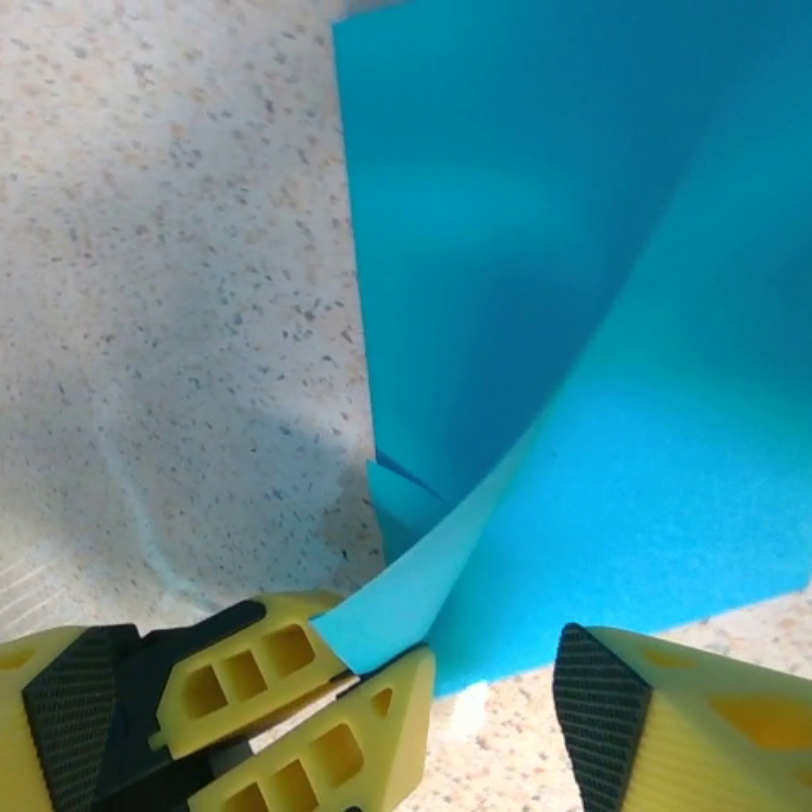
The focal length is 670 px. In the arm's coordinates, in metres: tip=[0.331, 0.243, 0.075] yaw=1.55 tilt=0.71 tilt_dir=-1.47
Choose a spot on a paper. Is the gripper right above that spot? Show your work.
Paper: at (576, 339)
Where the gripper would land: (547, 449)
Error right in the image ≈ 0.001 m
Error up in the image ≈ 0.025 m
Image right, in the arm's axes = (cos(yaw), sin(yaw)) = (cos(1.55), sin(1.55)) = (0.021, 1.000)
Image up, in the arm's axes = (-sin(yaw), cos(yaw)) = (-1.000, 0.021)
Move = error right * image right + error up * image up = 0.001 * (0.021, 1.000) + 0.025 * (-1.000, 0.021) = (-0.025, 0.002) m
Target = tip + move = (0.331, 0.243) + (-0.025, 0.002) = (0.306, 0.245) m
Distance to move = sqrt((-0.025)^2 + 0.002^2) = 0.025 m
Lined up (within 0.02 m)? 0.025 >= 0.02, so no
